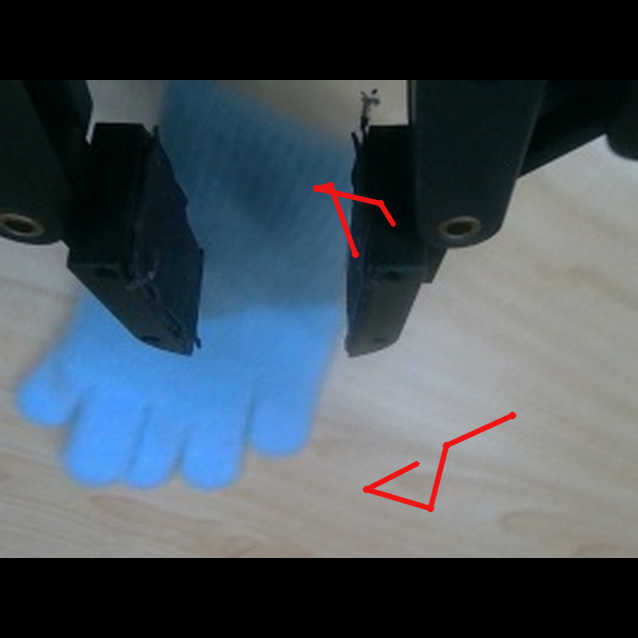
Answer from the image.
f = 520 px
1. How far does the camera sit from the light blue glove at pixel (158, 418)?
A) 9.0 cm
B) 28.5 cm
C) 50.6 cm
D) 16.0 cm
D
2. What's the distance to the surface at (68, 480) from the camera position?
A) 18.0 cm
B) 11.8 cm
A
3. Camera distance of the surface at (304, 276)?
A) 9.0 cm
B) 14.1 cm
B
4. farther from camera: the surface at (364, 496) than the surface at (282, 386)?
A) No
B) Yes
B
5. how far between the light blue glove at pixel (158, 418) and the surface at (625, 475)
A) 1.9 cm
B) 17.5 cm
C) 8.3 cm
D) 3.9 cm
B
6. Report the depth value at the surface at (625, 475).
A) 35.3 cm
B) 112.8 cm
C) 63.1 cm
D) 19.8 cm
D
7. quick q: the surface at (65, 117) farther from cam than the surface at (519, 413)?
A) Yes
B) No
B
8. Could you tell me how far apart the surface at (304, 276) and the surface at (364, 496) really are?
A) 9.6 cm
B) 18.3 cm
A
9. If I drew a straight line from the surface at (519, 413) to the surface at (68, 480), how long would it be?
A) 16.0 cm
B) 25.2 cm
A
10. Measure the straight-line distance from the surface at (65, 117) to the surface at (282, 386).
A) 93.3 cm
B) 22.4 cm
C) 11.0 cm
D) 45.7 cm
C
